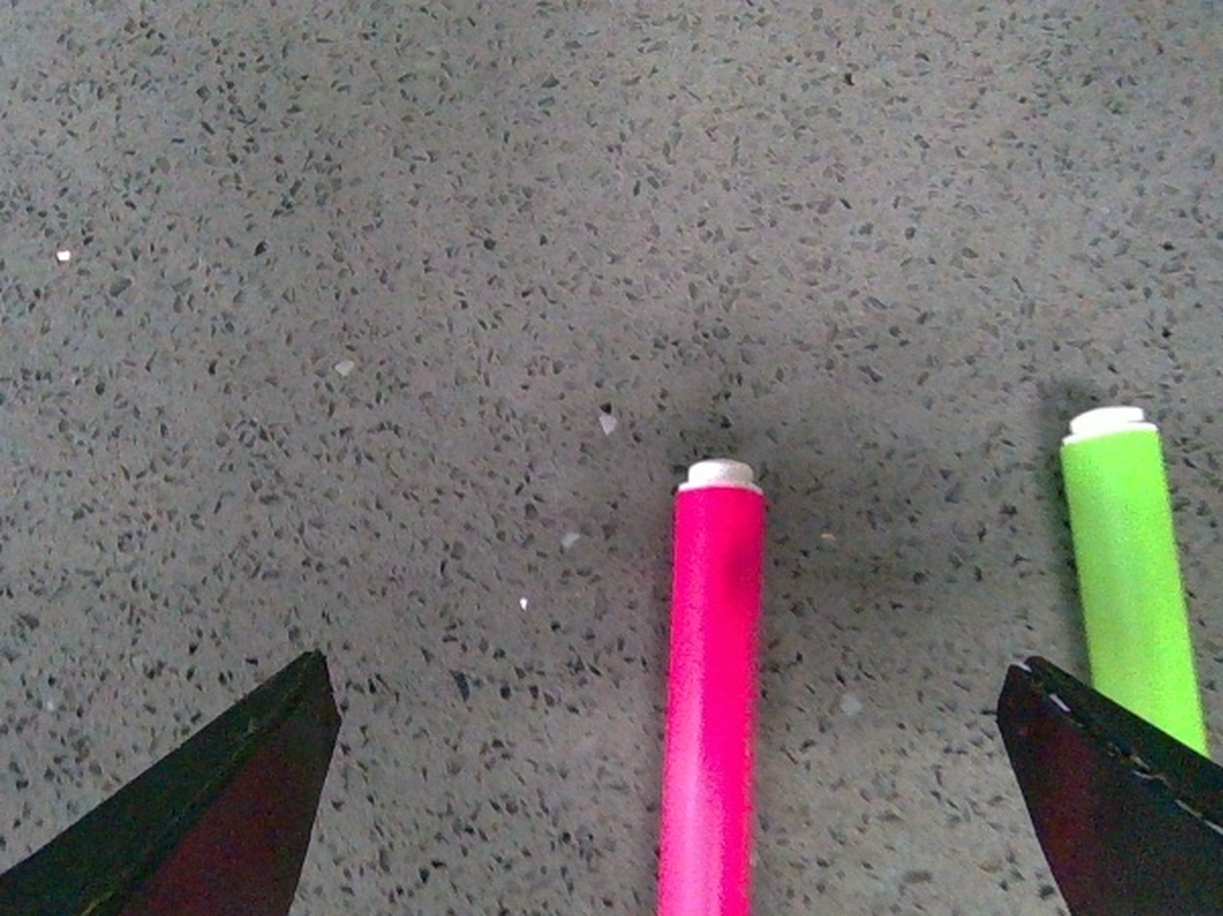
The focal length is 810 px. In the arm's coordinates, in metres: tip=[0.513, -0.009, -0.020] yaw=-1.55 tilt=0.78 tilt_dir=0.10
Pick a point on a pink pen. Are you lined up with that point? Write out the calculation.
Pink pen: pixel (705, 831)
Where the gripper would land if lowered vertically: (651, 686)
Error right in the picture ≈ 0.009 m
Error up in the picture ≈ -0.022 m
Picture right, in the arm's axes = (cos(yaw), sin(yaw)) = (cos(-1.55), sin(-1.55)) = (0.021, -1.000)
Picture up, in the arm's axes = (-sin(yaw), cos(yaw)) = (1.000, 0.021)
Move = error right * picture right + error up * picture up = 0.009 * (0.021, -1.000) + (-0.022) * (1.000, 0.021) = (-0.022, -0.009) m
Target = tip + move = (0.513, -0.009) + (-0.022, -0.009) = (0.491, -0.018) m
Distance to move = sqrt((-0.022)^2 + (-0.009)^2) = 0.024 m
Lined up (within 0.02 m)? 0.024 >= 0.02, so no
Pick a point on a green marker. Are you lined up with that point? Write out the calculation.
Green marker: pixel (1112, 462)
Where the gripper would land if lowered vertically: (651, 686)
Error right in the picture ≈ 0.078 m
Error up in the picture ≈ 0.037 m
Picture right, in the arm's axes = (cos(yaw), sin(yaw)) = (cos(-1.55), sin(-1.55)) = (0.021, -1.000)
Picture up, in the arm's axes = (-sin(yaw), cos(yaw)) = (1.000, 0.021)
Move = error right * picture right + error up * picture up = 0.078 * (0.021, -1.000) + 0.037 * (1.000, 0.021) = (0.039, -0.077) m
Target = tip + move = (0.513, -0.009) + (0.039, -0.077) = (0.552, -0.086) m
Distance to move = sqrt(0.039^2 + (-0.077)^2) = 0.086 m
Lined up (within 0.02 m)? 0.086 >= 0.02, so no
